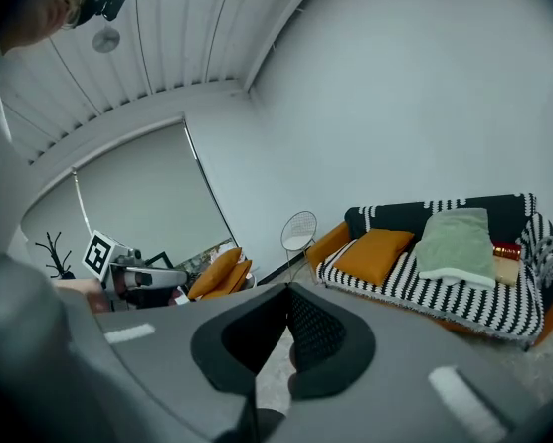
The surface at (334, 81) is at a depth of 1.11 m.
The depth of the surface at (233, 186) is 2.17 m.
A straight line from the surface at (335, 182) to the surface at (192, 295) would be 1.95 m long.
Of the two, the surface at (193, 168) and the surface at (192, 295), the one nearest the camera is the surface at (192, 295).
For the surface at (390, 148) versus the surface at (335, 182), closer to the camera is the surface at (390, 148).
The range from the camera to the surface at (229, 86) is 1.89 m.
